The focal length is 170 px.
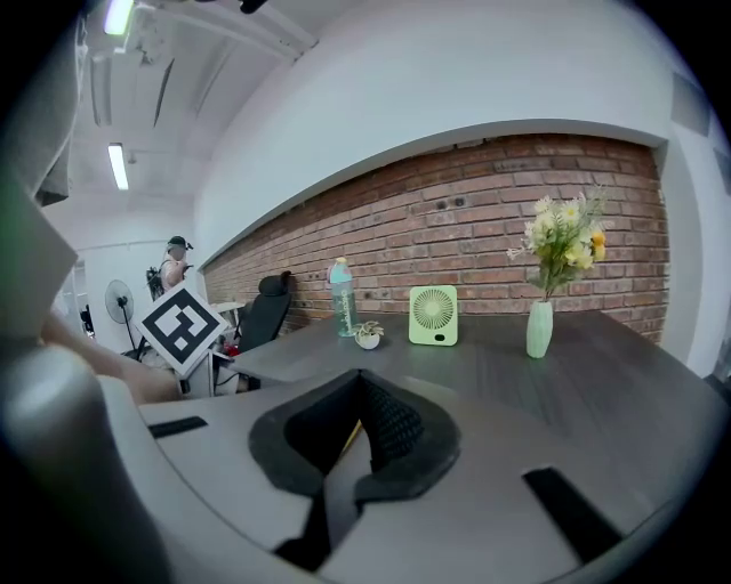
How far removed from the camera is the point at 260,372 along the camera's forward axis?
1.285ft

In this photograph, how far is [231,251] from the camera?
1.741 m

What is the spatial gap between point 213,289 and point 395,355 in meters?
3.555

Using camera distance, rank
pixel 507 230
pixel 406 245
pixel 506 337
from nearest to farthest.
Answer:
pixel 506 337, pixel 507 230, pixel 406 245

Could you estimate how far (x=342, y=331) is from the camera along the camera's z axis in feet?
1.965

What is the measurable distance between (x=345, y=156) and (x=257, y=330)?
108.8 cm

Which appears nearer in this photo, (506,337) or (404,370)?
(404,370)

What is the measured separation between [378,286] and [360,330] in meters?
0.385

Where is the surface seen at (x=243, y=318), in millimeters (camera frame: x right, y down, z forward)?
(-1277, 321, 1584)

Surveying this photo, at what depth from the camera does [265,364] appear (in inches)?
17.00

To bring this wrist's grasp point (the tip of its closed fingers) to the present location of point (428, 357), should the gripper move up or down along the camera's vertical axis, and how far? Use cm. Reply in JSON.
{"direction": "down", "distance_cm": 11.8}

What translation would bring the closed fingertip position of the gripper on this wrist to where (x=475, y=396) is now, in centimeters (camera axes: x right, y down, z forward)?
(19.8, 13.5, 13.4)

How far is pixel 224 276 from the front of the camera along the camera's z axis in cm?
202.3

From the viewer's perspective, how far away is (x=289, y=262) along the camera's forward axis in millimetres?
1150

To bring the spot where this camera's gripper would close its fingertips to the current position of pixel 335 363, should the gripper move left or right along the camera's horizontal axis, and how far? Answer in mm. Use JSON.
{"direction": "left", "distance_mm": 71}

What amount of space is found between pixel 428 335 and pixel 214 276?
10.969ft

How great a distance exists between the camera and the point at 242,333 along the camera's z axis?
108.4 cm

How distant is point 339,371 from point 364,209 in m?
0.711

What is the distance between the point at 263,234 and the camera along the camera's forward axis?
1287 mm

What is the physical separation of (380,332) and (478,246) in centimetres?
48.5

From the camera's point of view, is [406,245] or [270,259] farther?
[270,259]

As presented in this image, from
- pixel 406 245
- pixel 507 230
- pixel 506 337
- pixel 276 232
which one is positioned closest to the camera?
pixel 506 337

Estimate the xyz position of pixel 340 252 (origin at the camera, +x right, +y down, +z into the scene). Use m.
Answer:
(-0.130, -0.192, 0.906)

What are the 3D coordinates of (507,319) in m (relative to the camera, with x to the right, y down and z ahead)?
(0.497, 0.110, 0.497)

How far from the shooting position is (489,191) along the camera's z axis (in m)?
0.512

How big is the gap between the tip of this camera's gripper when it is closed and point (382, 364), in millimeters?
323

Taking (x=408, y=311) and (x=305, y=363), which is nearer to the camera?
(x=305, y=363)
